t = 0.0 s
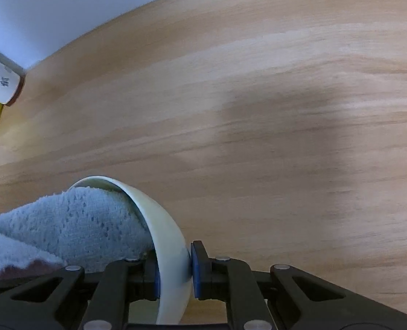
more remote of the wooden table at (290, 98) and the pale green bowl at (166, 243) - the wooden table
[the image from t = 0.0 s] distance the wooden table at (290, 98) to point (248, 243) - 12.0 centimeters
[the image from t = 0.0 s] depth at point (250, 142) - 21.3 centimeters
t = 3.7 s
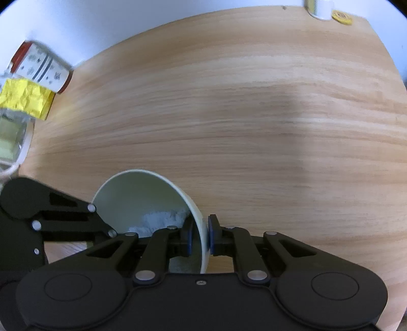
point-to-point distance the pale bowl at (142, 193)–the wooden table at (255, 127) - 12.4 centimeters
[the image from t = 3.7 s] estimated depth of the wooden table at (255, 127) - 18.1 centimeters
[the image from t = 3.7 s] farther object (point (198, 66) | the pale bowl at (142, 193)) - point (198, 66)
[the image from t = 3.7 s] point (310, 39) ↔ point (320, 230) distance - 23.4 centimeters
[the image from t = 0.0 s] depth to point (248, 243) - 18.9 centimeters
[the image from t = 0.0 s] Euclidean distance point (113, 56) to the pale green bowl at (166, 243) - 29.7 centimeters
